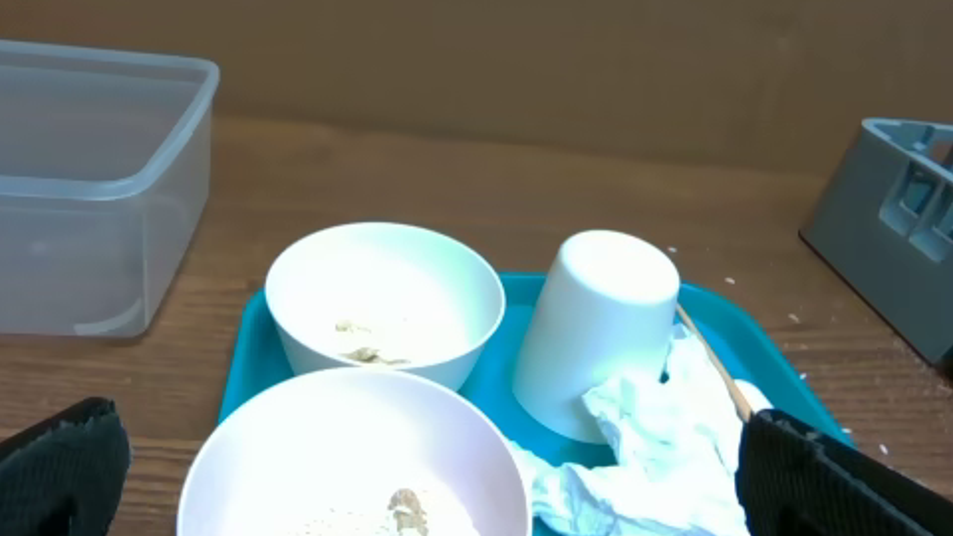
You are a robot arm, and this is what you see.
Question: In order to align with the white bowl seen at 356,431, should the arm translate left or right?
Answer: left

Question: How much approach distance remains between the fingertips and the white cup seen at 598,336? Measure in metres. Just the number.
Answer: 0.162

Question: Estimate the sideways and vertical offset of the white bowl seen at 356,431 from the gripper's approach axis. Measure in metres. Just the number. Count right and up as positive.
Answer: [-0.030, -0.121]

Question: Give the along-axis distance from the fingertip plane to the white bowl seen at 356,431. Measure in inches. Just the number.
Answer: 4.7

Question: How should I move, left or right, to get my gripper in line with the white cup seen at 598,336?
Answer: right

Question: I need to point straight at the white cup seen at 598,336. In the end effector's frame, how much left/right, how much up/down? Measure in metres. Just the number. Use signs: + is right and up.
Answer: [0.073, -0.106]

